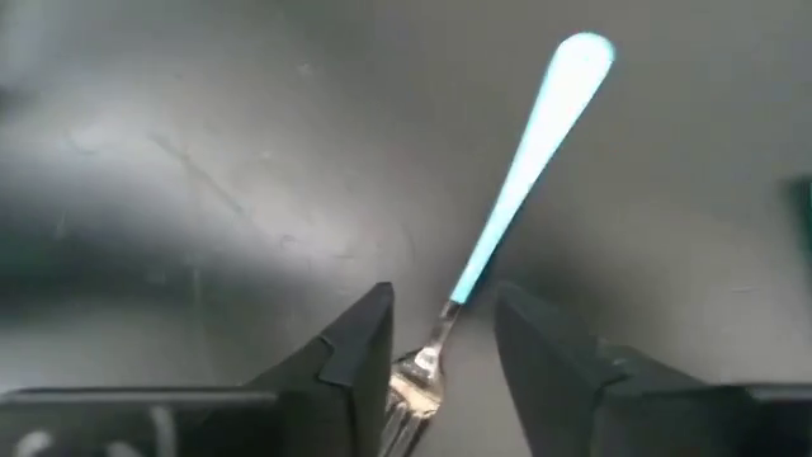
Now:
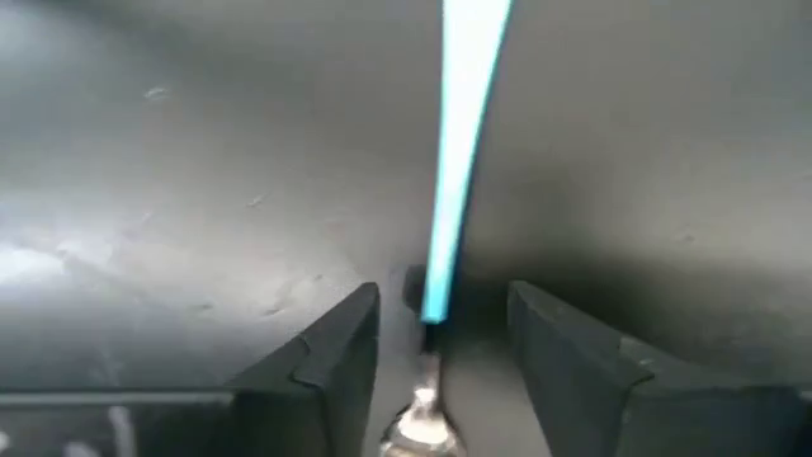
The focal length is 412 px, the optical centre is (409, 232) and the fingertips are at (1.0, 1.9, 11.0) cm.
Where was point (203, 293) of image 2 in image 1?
[289, 227]
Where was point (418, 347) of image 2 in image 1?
[438, 314]
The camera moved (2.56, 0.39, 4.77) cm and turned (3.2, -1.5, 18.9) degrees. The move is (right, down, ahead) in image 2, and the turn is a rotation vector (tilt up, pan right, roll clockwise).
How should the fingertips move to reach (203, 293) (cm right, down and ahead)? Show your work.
Same point in image 1: (289, 227)
Lens distortion: small
Without the rotation = (289, 227) rotated by (-3.2, 1.5, -18.9) degrees = (309, 287)
Shift in x = 309 - 203 = 106 px
Pixels from centre = 309 - 409 = -100 px
Depth = (focal length * move right - pixels from centre * move ahead) / shift = (412 * 2.56 - (-100) * 4.77) / 106 = (1054.72 - (-477)) / 106 = 1531.72 / 106 = 14.5 cm
Right of the camera = (x - centre x) * depth / focal length = (203 - 409) * 14.5 / 412 = -7.2 cm
Down from the camera = (y - centre y) * depth / focal length = (293 - 232) * 14.5 / 412 = 2.1 cm
From the fingertips = (right, down, depth) - fingertips = (-7.2, 2.1, 14.5) - (1.0, 1.9, 11.0) = (-8.2, 0.2, 3.5) cm
Between the fingers? no
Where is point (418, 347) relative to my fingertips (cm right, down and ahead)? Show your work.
Same point in image 1: (438, 314)
Lens distortion: small
Without the rotation = (438, 314) rotated by (-3.2, 1.5, -18.9) degrees = (478, 322)
Shift in x = 478 - 418 = 60 px
Pixels from centre = 478 - 409 = 69 px
Depth = (focal length * move right - pixels from centre * move ahead) / shift = (412 * 2.56 - 69 * 4.77) / 60 = (1054.72 - 329.13) / 60 = 725.59 / 60 = 12.1 cm
Right of the camera = (x - centre x) * depth / focal length = (418 - 409) * 12.1 / 412 = 0.3 cm
Down from the camera = (y - centre y) * depth / focal length = (347 - 232) * 12.1 / 412 = 3.4 cm
From the fingertips = (right, down, depth) - fingertips = (0.3, 3.4, 12.1) - (1.0, 1.9, 11.0) = (-0.7, 1.5, 1.1) cm
Between the fingers? maybe
